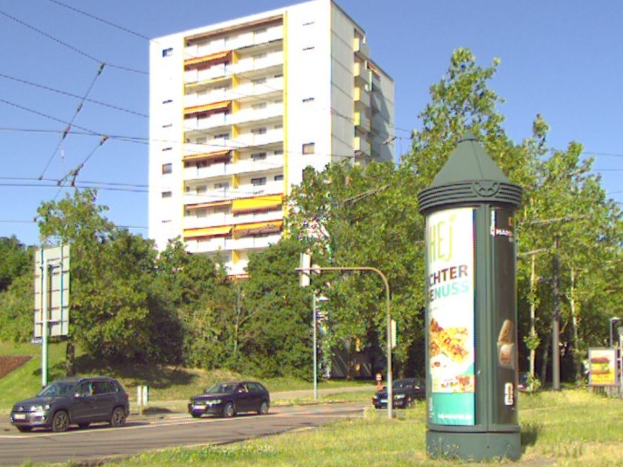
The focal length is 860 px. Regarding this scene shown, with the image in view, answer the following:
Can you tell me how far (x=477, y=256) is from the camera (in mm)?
14323

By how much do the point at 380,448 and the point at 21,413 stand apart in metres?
14.9

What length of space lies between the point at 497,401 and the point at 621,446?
2540 millimetres

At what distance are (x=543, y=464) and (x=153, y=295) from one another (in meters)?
47.3

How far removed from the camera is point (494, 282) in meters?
14.3

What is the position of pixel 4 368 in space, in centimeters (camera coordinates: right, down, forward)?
(-1942, 813, 5231)

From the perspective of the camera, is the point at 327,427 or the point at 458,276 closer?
the point at 458,276

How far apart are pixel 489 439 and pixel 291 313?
53730 mm

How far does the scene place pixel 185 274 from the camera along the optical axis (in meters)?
63.6

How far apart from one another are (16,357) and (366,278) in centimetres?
2870

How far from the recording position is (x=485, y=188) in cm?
1444

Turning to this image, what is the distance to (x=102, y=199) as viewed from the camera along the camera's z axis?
53.4m

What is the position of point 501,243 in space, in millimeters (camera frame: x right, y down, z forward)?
(3039, 201, 14465)

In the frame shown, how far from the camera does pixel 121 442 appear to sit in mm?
18544

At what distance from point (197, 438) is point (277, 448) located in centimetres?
348

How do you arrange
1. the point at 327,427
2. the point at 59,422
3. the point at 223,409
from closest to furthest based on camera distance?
the point at 327,427, the point at 59,422, the point at 223,409

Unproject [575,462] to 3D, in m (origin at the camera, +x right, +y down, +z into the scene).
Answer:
(3.82, 3.22, 12.72)

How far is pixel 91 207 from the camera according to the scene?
53246 millimetres

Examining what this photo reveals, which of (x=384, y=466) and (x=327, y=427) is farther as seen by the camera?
(x=327, y=427)

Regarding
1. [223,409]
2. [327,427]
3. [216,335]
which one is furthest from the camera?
[216,335]

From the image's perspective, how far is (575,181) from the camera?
50792 mm

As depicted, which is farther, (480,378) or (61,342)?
(61,342)

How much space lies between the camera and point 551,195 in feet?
140
